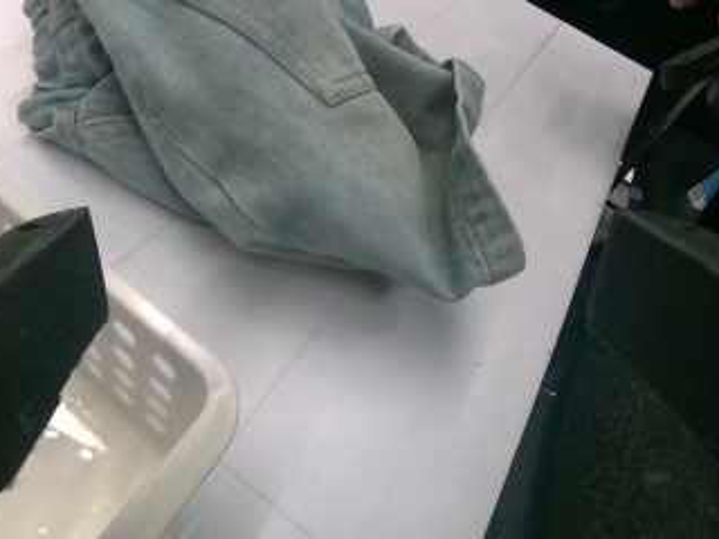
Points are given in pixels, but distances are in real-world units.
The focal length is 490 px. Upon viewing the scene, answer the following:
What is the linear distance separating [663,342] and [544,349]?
0.681ft

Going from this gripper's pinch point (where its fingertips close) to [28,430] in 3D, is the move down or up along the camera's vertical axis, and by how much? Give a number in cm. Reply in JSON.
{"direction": "down", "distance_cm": 2.7}

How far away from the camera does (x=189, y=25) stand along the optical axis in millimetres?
189

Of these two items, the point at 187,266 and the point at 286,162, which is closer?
the point at 286,162

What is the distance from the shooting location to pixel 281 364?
8.55 inches

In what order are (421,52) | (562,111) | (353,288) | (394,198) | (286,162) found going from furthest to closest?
(562,111), (421,52), (353,288), (394,198), (286,162)

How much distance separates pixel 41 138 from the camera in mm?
237

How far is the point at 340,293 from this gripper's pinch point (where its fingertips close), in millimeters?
143

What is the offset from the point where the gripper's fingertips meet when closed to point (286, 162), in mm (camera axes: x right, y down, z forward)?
(-23, -36, 78)

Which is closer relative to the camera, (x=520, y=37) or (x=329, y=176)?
(x=329, y=176)

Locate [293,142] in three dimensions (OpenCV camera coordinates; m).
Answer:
(-0.026, -0.049, 0.186)

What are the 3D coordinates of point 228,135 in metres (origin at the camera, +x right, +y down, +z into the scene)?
(-0.052, -0.052, 0.187)

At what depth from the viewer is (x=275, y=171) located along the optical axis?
0.186 m

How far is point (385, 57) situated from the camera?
8.77 inches

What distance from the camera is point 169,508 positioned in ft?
0.332

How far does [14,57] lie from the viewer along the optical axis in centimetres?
26.2

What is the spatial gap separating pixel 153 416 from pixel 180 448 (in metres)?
0.060

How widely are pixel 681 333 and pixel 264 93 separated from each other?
0.157 m

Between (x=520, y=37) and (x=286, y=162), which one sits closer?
(x=286, y=162)

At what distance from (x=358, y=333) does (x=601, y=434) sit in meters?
0.134

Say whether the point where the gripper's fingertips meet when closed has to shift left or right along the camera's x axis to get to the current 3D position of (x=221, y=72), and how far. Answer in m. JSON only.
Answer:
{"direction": "left", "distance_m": 0.049}

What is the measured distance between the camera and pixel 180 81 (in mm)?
188

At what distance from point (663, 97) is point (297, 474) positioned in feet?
3.420

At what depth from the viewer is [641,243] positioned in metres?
0.082

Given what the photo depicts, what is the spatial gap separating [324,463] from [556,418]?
0.454ft

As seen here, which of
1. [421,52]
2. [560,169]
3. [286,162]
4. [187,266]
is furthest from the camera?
[560,169]

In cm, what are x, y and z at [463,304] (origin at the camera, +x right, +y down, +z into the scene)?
(5.7, 1.9, 27.4)
